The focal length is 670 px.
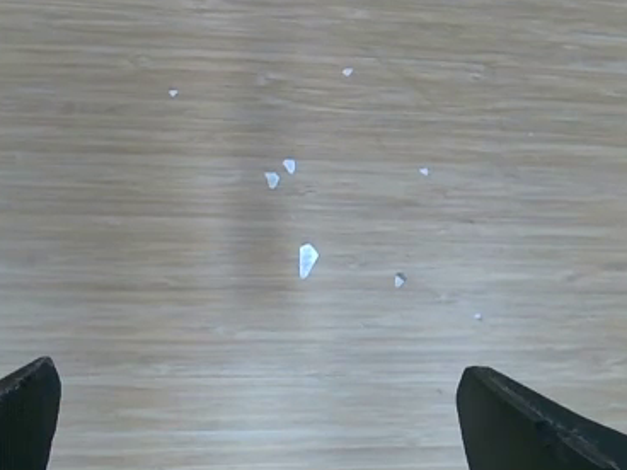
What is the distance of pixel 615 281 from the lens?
1.144 ft

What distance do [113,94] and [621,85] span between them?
246 millimetres

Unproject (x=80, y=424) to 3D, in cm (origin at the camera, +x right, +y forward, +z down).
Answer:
(-10.9, 30.3, 8.9)

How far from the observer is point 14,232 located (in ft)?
0.970

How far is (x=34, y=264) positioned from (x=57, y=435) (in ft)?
0.264

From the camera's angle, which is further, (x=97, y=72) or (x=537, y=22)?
(x=537, y=22)

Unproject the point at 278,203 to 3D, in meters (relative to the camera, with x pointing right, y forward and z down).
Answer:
(-0.017, 0.317, -0.014)

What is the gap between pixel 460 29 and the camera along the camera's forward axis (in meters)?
0.330

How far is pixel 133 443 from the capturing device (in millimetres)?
307

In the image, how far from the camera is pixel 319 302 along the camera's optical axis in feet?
1.054

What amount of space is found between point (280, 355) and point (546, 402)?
0.693ft

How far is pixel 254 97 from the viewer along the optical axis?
31.3 centimetres

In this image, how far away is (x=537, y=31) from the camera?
1.104ft

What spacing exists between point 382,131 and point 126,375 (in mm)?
167

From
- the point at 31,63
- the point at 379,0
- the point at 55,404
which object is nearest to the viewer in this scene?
the point at 55,404

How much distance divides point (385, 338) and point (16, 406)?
0.229 m

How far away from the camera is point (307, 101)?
1.042 ft

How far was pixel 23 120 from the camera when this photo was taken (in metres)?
0.295

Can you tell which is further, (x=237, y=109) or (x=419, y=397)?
(x=419, y=397)

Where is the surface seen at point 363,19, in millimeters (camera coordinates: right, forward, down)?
(23, 321, -99)

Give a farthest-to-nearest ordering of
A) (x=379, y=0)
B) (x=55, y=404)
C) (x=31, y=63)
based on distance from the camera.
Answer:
(x=379, y=0) > (x=31, y=63) > (x=55, y=404)

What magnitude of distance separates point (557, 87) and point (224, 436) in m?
0.235
